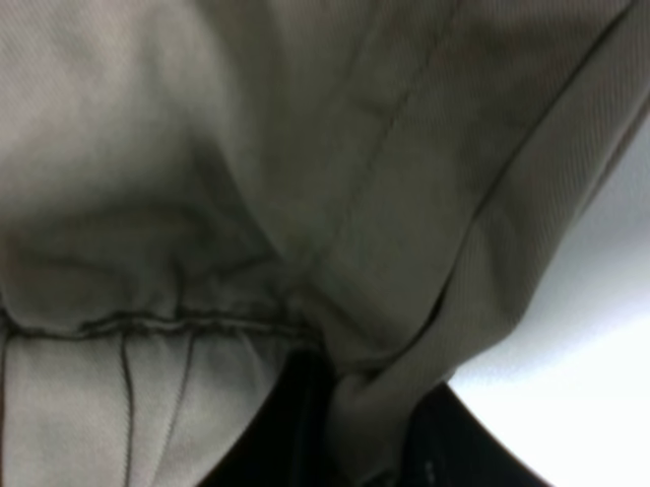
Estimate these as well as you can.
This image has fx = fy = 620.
Camera-to-pixel (114,23) range (cm)? 9.6
Camera-to-pixel (430,299) range (cm)? 10.6
Camera-to-pixel (164,381) range (cm)? 11.7
